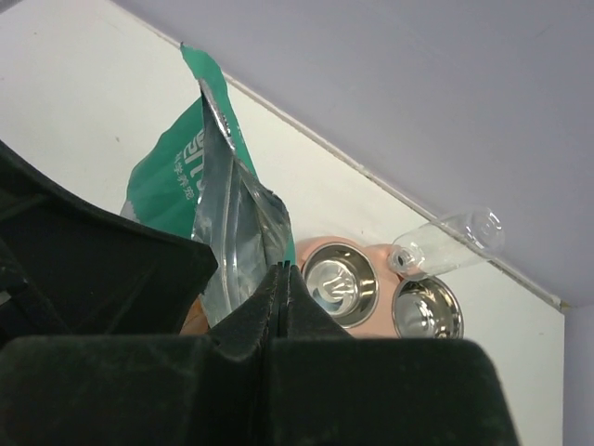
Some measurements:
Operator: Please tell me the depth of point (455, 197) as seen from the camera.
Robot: Roughly 26 in
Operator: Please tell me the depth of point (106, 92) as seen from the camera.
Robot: Roughly 20 in
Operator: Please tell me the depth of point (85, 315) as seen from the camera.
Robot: Roughly 4 in
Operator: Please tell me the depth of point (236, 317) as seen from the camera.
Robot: Roughly 4 in
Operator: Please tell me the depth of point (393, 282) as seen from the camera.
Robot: Roughly 21 in
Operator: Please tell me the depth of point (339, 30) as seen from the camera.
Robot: Roughly 19 in
